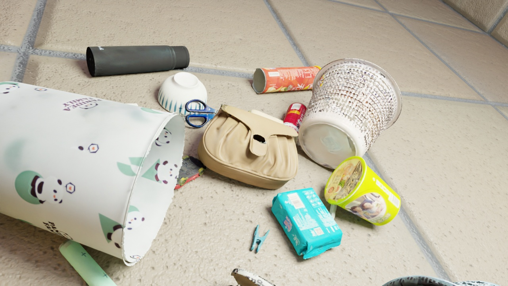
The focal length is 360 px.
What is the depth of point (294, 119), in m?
0.877
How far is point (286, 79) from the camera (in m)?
1.010
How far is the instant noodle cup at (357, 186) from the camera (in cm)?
74.2
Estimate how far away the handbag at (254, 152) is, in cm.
73.9
